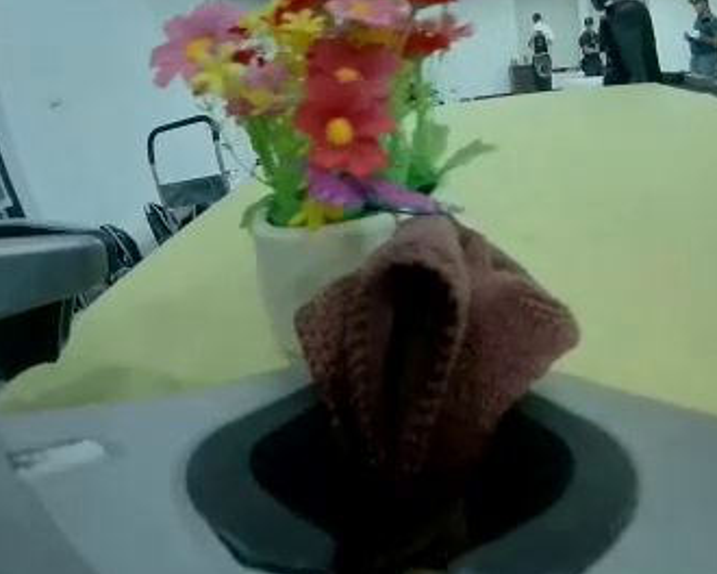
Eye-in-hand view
<question>What depth would a depth sensor at the camera report for the spot at x=135, y=140?</question>
<answer>2.17m</answer>
<question>What depth would a depth sensor at the camera report for the spot at x=166, y=216?</question>
<answer>1.97m</answer>
<question>What depth would a depth sensor at the camera report for the spot at x=155, y=98?</question>
<answer>2.25m</answer>
